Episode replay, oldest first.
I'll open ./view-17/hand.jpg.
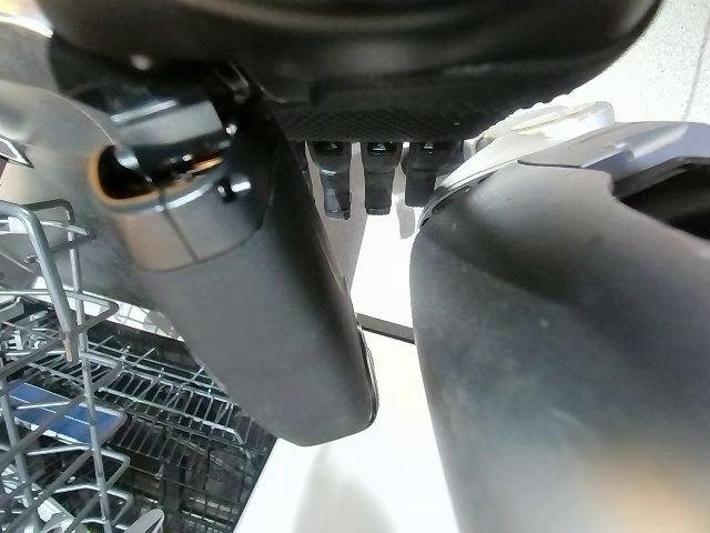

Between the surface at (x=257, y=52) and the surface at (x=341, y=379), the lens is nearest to the surface at (x=257, y=52).
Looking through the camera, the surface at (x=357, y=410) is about 3.4 inches away.
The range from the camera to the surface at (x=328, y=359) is 2.7 inches.
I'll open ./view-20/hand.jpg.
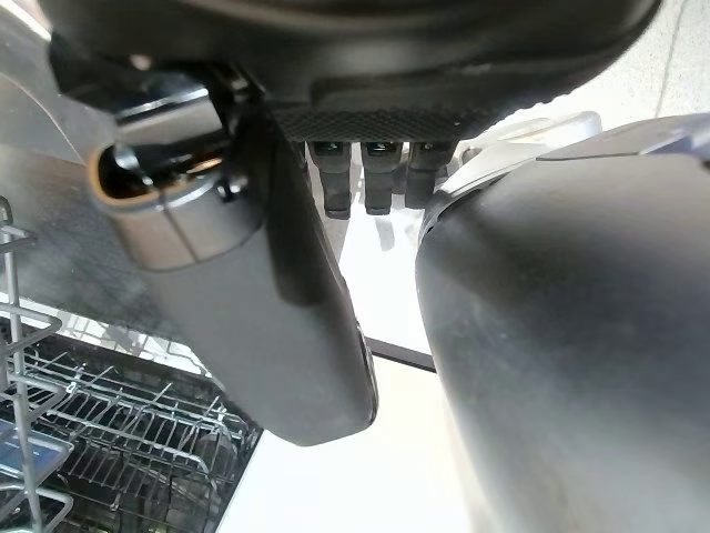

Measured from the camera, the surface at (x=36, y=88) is 4.4 inches away.
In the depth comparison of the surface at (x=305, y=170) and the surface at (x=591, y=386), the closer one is the surface at (x=591, y=386).
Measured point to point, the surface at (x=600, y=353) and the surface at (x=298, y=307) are 1.9 inches apart.
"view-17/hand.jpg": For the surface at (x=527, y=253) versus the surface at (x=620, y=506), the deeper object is the surface at (x=527, y=253).
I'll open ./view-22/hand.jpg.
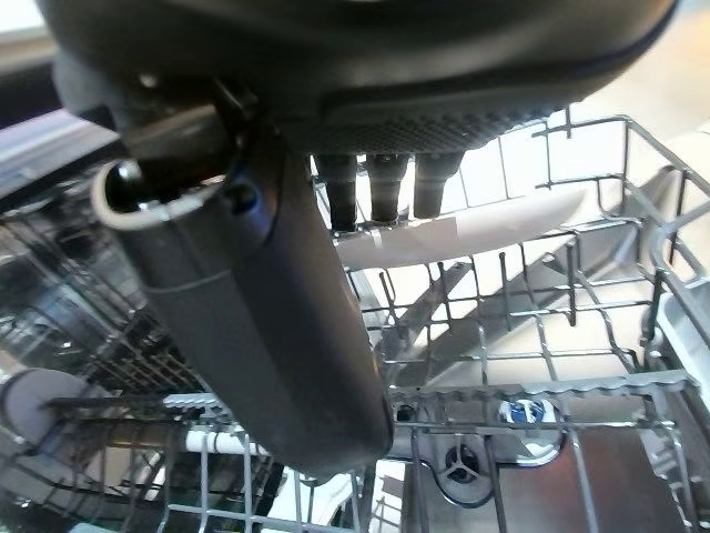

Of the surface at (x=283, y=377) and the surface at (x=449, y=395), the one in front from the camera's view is the surface at (x=283, y=377).
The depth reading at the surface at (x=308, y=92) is 2.2 inches.
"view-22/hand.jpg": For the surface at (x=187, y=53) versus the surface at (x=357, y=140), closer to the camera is the surface at (x=187, y=53).
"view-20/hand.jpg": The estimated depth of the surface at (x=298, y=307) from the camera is 2.4 inches.
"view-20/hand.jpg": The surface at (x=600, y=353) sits 2.0 inches from the camera.
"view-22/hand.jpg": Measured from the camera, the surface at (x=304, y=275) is 2.6 inches away.
